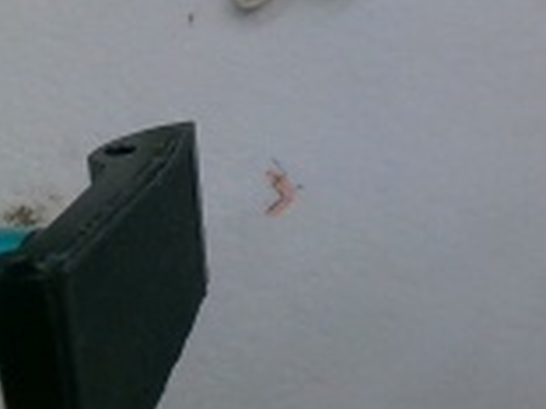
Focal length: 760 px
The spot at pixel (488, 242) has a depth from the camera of 15.4cm.
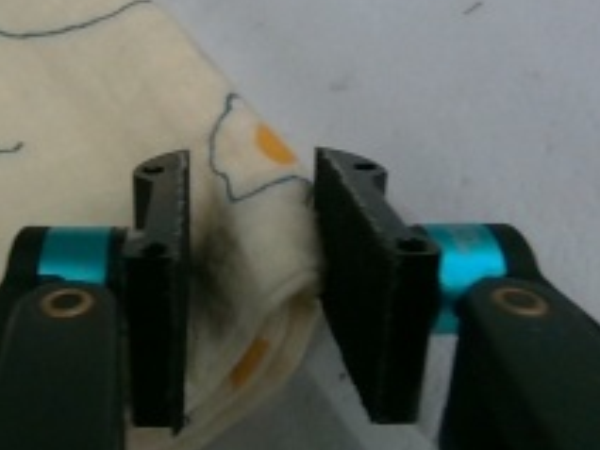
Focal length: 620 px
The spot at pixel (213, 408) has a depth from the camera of 9.1cm.
